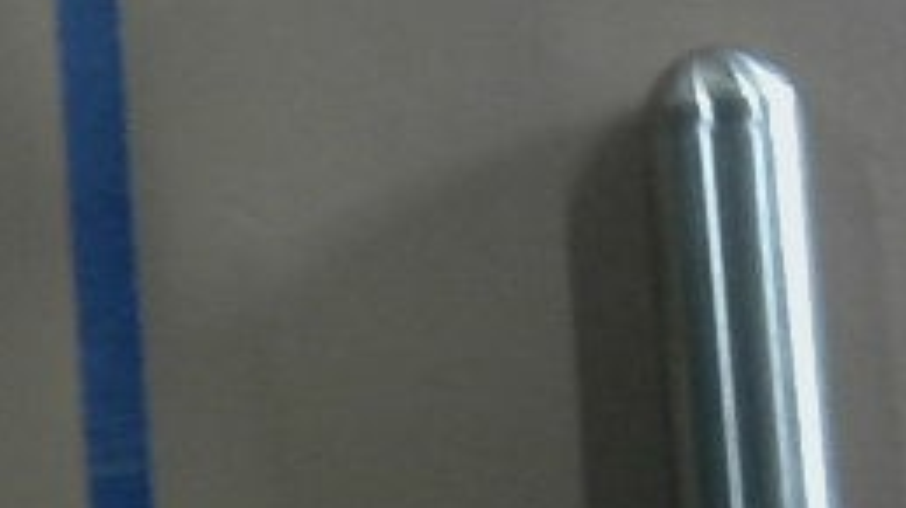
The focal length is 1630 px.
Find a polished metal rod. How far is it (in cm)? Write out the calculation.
Pixel: (725, 110)
Opposite edges: (680, 465), (830, 451)
Size in pixels = sqrt((830 - 680)**2 + (465 - 451)**2) = 151 px
Physical size ~ 2.2 cm
Distance = focal length * physical size / size in pixels = 1630 * 2.2 / 151 = 23.7 cm
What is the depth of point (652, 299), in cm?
25.1
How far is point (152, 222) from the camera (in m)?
0.25
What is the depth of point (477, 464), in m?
0.25
